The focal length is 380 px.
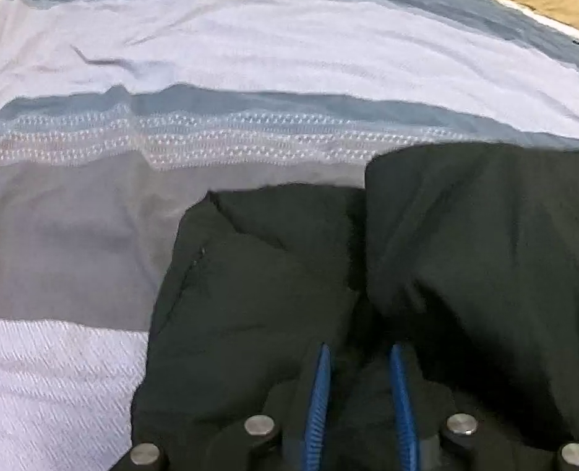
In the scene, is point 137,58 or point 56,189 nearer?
point 56,189

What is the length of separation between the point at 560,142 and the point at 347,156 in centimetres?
31.8

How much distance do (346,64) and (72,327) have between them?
1.325 feet

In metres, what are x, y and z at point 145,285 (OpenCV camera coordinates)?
(-0.102, 0.033, 0.251)

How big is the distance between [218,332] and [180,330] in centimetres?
1.9

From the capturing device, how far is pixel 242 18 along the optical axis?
18.97 inches

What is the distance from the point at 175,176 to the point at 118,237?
7.2 cm

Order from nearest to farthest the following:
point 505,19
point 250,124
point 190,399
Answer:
point 190,399 → point 250,124 → point 505,19

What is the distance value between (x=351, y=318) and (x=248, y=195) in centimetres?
10.0

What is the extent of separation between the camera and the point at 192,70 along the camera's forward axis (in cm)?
39.9

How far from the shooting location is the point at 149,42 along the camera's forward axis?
436 millimetres

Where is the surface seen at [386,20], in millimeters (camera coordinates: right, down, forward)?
(141, -351, 531)

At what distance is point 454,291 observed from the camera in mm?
123

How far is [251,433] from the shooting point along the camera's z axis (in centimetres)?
7.4

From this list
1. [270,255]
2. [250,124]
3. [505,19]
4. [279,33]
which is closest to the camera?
[270,255]

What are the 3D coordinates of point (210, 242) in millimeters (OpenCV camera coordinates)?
(-40, 3, 192)

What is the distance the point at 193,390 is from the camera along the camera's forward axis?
0.145 metres

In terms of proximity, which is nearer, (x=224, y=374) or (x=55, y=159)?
(x=224, y=374)

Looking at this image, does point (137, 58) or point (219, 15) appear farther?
point (219, 15)

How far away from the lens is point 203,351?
15.5 centimetres

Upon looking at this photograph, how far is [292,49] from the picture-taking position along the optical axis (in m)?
0.440

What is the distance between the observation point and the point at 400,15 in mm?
552

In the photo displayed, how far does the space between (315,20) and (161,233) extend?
15.96 inches
